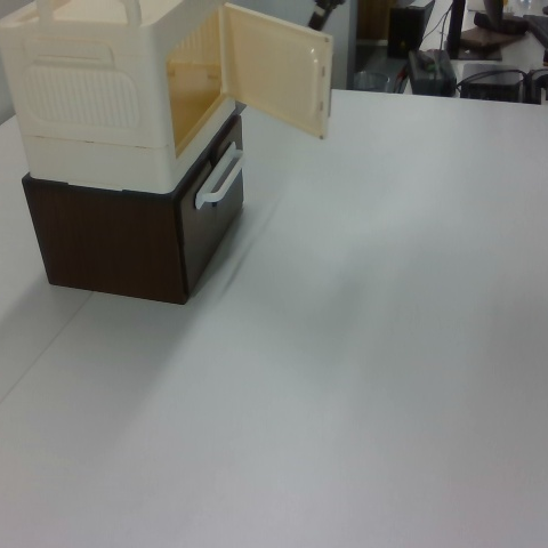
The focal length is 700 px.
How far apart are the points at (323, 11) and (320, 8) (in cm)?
0.7
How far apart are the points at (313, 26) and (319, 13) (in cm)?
2.5
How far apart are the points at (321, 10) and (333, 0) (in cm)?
2.4
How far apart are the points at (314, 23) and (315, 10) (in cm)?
1.9
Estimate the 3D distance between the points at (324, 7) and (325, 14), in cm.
2.7
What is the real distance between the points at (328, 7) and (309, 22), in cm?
3.9
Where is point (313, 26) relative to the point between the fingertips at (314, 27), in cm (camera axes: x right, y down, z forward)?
-0.3, 0.1, -0.7
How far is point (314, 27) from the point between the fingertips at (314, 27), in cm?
0.7
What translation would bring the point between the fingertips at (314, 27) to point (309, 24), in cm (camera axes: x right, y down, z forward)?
-0.8, -0.4, -0.5
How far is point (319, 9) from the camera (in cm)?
108.1
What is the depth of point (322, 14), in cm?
108.3
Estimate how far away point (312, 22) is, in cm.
109.6
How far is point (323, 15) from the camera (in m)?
1.088
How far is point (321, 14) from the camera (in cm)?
108.2
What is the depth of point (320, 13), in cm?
108.2
